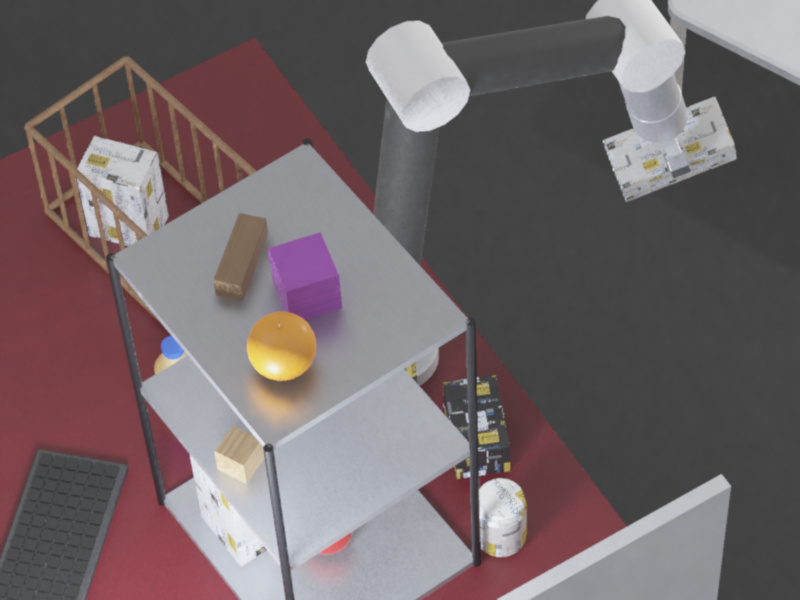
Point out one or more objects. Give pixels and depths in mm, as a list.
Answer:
- jar [502, 517]: 3578 mm

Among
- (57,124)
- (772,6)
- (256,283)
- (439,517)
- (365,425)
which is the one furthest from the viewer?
(57,124)

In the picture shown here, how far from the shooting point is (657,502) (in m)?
4.64

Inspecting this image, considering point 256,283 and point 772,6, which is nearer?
point 256,283

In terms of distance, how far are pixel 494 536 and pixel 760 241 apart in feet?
4.89

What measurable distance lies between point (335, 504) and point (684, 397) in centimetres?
149.9

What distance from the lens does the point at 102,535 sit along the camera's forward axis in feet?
12.09

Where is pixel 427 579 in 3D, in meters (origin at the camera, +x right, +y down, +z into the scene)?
(0.037, 0.372, 3.632)

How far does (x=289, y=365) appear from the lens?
3098mm

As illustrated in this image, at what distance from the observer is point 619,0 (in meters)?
3.50

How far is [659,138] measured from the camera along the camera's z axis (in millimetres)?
3671

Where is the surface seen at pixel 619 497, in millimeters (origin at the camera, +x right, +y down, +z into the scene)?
(374, 337, 4648)

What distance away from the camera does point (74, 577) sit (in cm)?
364.7

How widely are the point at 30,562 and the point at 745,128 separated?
194.9cm

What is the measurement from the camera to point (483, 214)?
499.9 cm

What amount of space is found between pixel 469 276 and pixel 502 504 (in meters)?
1.37

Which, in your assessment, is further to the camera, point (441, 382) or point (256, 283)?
point (441, 382)

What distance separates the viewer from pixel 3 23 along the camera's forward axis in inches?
208.83
